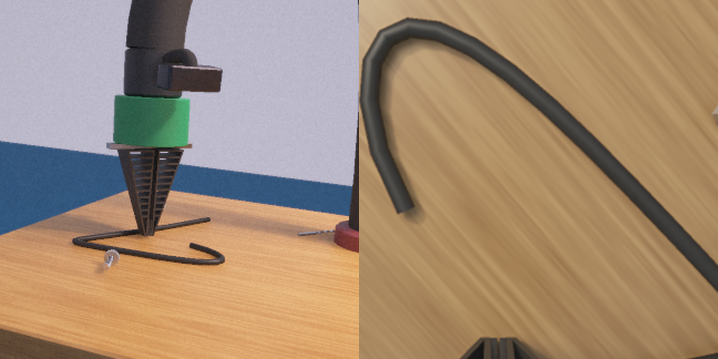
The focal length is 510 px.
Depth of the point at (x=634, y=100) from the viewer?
164 mm
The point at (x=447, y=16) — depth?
158 mm
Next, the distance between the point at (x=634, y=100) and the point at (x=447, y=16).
64 mm
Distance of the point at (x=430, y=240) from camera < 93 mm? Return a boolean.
false
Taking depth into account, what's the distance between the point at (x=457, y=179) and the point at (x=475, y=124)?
18 mm
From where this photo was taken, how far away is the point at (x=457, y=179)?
162 mm
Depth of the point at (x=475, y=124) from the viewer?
161 mm
